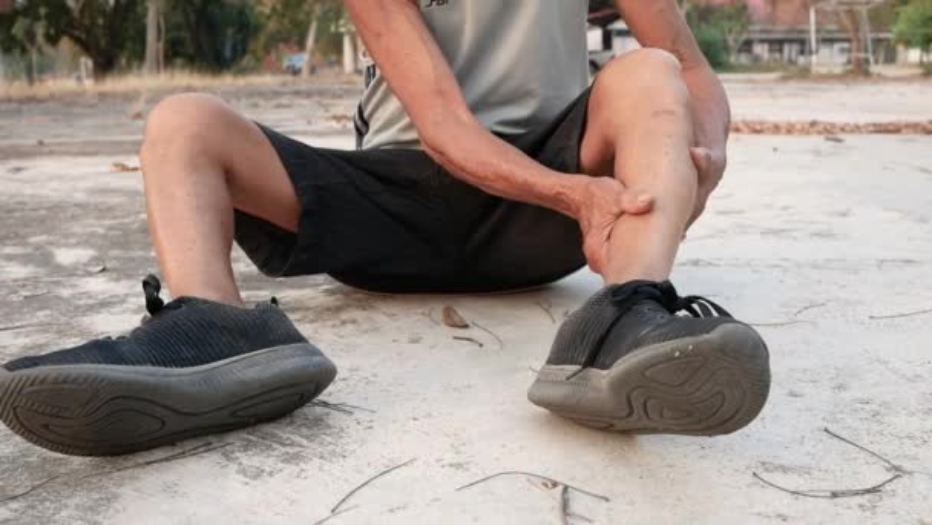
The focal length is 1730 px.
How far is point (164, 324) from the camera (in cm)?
187.8
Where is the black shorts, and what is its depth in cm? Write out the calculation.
Pixel: (417, 218)
Opposite edges: (236, 224), (574, 221)
Span in pixels = √((574 − 236)² + (224 − 221)²) = 338 px
Physical span ≈ 46.4 cm
Distance = focal length × physical span / span in pixels = 1730 × 46.4 / 338 = 237.5 cm
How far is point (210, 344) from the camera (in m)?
1.877
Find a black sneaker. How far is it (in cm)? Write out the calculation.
Pixel: (653, 364)
Opposite edges: (549, 361), (767, 370)
Span in pixels = √((767 − 549)² + (370 − 361)²) = 218 px
Physical span ≈ 21.9 cm
Distance = focal length × physical span / span in pixels = 1730 × 21.9 / 218 = 173.8 cm
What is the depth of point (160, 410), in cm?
179.5
